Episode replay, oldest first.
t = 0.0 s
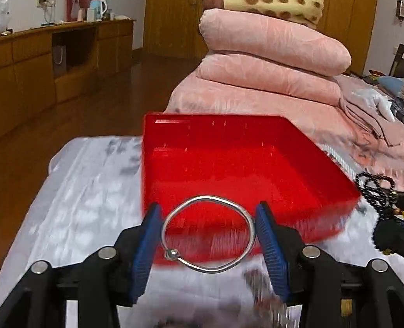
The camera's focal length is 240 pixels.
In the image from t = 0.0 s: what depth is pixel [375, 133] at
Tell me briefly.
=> 73.8 centimeters, roughly.
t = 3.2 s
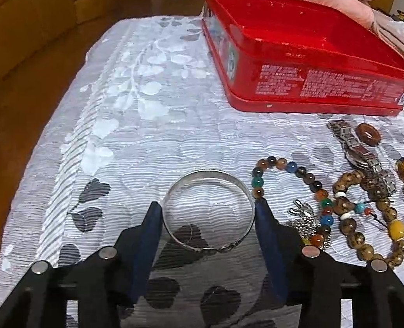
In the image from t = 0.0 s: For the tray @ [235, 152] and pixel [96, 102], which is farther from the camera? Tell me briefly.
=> pixel [96, 102]
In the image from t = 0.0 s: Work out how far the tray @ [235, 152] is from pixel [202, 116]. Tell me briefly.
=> Close to 9.0 centimeters.
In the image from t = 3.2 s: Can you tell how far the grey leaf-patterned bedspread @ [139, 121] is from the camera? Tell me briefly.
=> Estimated at 18.7 centimeters.
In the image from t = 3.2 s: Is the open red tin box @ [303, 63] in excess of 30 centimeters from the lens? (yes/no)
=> No.
